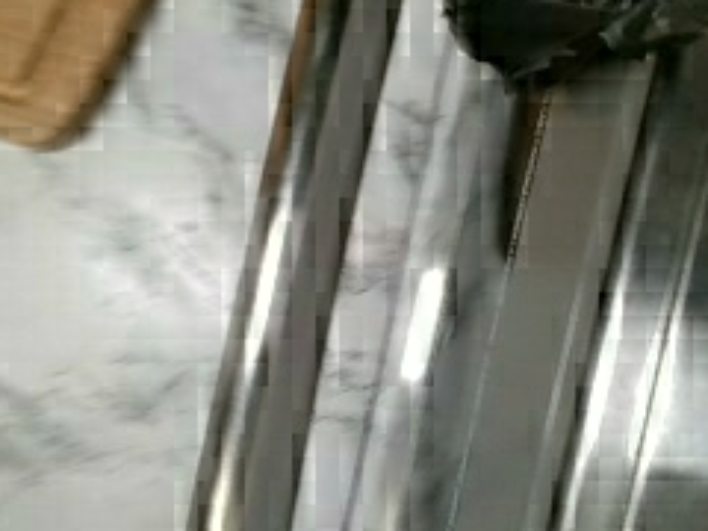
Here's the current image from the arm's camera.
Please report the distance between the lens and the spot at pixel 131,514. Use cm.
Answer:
~37.8 cm.
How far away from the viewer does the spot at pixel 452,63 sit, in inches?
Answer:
~14.0 in.
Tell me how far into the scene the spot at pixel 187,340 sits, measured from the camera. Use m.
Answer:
~0.375 m.
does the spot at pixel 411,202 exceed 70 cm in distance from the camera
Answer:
Nope.
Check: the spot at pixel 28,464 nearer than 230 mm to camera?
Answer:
Nope.
